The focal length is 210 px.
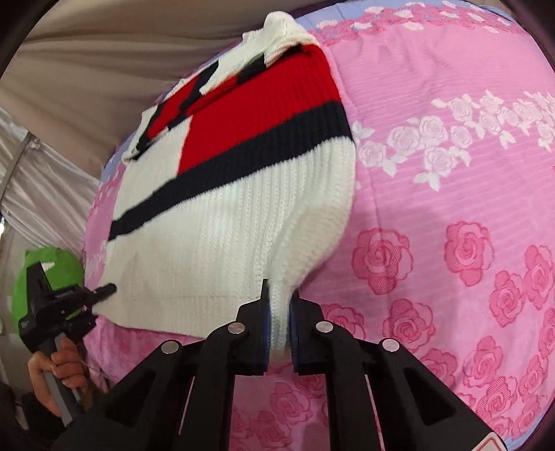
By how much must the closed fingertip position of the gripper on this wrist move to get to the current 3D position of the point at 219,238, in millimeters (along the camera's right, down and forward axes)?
(-50, -33, 42)

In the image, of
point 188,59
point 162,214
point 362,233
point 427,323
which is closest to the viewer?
point 427,323

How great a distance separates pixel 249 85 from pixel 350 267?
0.830 ft

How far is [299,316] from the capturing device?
0.09 meters

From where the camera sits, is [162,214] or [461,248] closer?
[461,248]

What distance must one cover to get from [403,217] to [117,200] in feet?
1.55

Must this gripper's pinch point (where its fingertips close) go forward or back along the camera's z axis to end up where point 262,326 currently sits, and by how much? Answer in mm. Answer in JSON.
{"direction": "back", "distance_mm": 47}

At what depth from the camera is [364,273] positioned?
117 mm

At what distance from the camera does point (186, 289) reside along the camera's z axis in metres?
0.18

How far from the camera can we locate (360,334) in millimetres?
107

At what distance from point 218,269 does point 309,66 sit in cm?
23.7

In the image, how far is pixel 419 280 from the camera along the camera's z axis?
10.0 cm

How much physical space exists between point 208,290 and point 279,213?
0.276 feet

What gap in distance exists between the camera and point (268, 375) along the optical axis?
0.12 meters

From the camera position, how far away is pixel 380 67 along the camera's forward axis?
153 millimetres

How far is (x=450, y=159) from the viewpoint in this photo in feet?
0.34

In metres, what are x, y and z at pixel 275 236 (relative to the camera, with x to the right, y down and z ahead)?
(-0.002, 0.002, 0.145)

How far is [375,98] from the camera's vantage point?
0.15m

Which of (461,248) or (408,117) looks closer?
(461,248)

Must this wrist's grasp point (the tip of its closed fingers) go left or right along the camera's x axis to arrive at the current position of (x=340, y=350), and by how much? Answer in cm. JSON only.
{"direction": "right", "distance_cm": 2.0}

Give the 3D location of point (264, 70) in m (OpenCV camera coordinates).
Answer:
(-0.020, -0.219, 0.228)

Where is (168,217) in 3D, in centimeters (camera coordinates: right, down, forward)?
(-12.6, -1.9, 22.2)

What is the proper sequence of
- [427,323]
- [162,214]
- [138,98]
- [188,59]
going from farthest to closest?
[138,98], [188,59], [162,214], [427,323]

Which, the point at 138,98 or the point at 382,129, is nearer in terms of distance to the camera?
the point at 382,129

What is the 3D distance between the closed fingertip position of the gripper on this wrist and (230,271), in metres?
0.05

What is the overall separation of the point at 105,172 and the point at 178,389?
35.93 inches

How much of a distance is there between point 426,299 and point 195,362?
0.384 feet
